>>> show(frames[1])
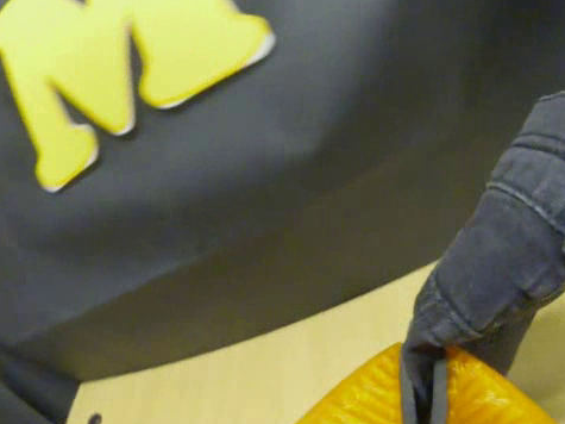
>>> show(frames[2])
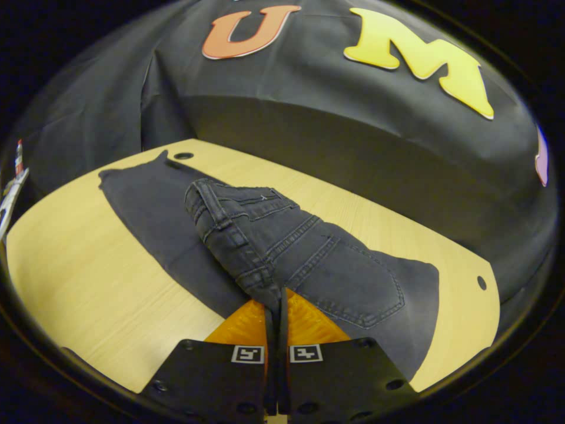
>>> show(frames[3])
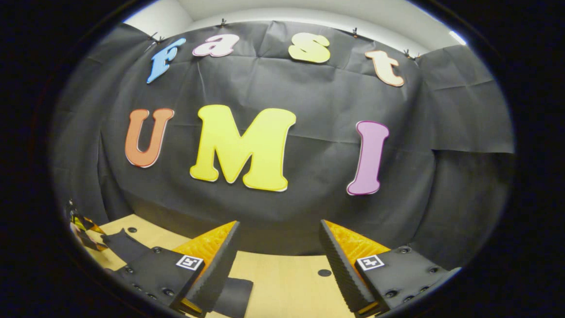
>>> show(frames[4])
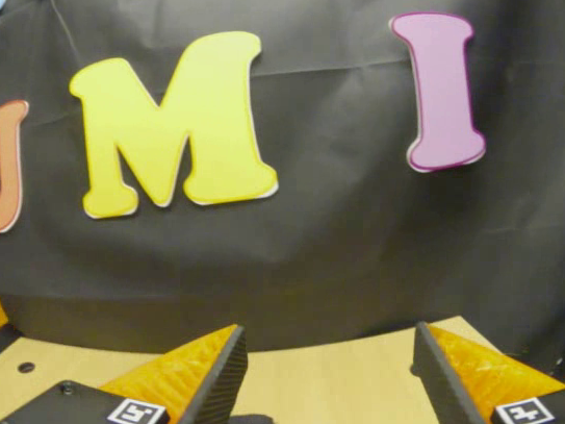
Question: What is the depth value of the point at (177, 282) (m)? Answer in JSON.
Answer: {"result_m": 0.588}

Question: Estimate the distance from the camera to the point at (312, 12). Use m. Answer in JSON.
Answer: {"result_m": 0.515}

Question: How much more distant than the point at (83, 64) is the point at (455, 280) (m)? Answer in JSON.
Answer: {"result_m": 0.115}

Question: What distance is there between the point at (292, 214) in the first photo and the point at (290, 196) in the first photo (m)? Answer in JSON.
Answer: {"result_m": 0.028}

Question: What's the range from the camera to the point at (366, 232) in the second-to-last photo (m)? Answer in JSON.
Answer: {"result_m": 0.584}

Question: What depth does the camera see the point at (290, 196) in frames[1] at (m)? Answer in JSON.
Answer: {"result_m": 0.461}

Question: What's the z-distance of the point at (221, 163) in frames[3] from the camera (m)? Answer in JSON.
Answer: {"result_m": 0.533}

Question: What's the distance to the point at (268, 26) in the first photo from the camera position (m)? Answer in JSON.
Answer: {"result_m": 0.375}

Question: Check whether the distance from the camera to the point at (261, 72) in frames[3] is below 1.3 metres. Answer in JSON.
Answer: {"result": true}

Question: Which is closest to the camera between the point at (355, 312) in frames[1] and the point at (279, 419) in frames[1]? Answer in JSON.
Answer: {"result": "point at (279, 419) in frames[1]"}

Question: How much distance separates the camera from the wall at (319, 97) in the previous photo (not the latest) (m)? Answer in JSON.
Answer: {"result_m": 0.580}

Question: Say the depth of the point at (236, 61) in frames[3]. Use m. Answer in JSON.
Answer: {"result_m": 0.561}

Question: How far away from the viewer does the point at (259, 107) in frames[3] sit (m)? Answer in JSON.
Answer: {"result_m": 0.555}

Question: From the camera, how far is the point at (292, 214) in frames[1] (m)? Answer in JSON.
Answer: {"result_m": 0.474}

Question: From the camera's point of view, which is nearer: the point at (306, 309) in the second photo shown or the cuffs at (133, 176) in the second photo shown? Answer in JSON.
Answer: {"result": "point at (306, 309) in the second photo shown"}

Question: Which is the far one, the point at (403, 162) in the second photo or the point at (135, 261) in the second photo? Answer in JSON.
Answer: {"result": "point at (403, 162) in the second photo"}

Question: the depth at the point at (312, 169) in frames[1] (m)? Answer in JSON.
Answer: {"result_m": 0.440}

